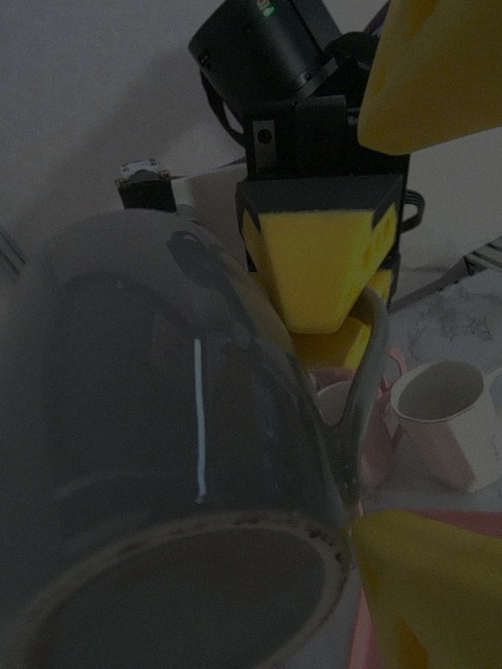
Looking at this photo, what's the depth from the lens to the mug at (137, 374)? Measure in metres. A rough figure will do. Around 0.06 m
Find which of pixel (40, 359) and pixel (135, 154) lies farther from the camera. Pixel (135, 154)
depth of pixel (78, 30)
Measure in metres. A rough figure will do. Around 0.59 m
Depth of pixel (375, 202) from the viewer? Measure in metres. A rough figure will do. Around 0.12 m
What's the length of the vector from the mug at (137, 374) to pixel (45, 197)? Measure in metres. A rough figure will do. Around 0.76 m
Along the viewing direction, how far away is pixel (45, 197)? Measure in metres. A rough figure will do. Around 0.70 m
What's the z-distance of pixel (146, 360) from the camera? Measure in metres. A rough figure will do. Around 0.06 m
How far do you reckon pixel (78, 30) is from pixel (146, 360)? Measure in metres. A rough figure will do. Around 0.72 m
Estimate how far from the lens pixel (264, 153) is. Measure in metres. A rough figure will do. Around 0.17 m
